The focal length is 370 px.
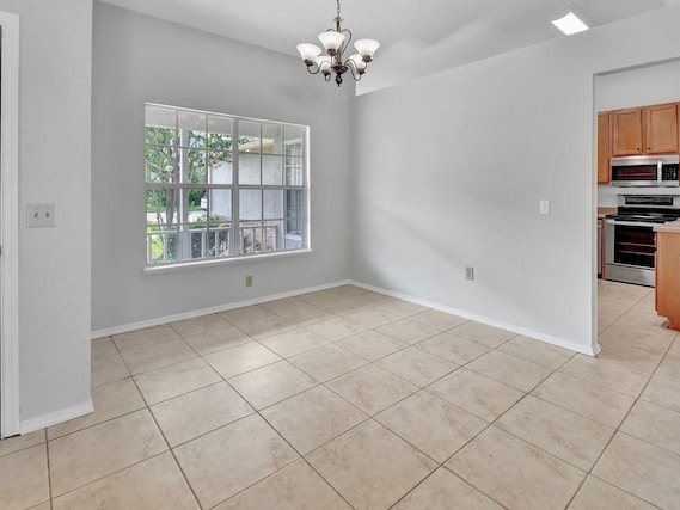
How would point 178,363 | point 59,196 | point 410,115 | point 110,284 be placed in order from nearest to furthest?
1. point 59,196
2. point 178,363
3. point 110,284
4. point 410,115

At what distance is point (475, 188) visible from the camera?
3690mm

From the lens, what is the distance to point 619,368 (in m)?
2.69

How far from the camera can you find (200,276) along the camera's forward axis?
4.00 m

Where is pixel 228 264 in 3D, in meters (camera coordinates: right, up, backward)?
(-1.23, -0.10, -4.18)

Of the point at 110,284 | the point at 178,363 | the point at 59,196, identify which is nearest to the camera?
the point at 59,196

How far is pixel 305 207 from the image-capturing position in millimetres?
4837

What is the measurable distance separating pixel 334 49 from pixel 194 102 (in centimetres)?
181

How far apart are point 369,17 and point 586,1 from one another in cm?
177

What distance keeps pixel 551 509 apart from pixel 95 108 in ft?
13.6

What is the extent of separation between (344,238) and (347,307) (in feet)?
4.14

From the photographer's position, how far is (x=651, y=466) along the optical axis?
170 centimetres

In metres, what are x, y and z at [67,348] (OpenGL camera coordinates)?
(-1.52, -0.52, -2.14)

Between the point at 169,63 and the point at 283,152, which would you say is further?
the point at 283,152

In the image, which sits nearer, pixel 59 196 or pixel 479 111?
pixel 59 196

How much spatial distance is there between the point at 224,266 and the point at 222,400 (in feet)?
6.67

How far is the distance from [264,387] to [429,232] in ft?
8.29

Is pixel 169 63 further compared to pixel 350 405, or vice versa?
pixel 169 63

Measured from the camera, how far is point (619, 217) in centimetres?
504

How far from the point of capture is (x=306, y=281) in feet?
16.1

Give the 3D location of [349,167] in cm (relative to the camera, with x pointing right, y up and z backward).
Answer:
(14, 121, -515)

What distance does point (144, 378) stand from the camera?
2672 mm

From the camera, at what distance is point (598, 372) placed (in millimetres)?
2641
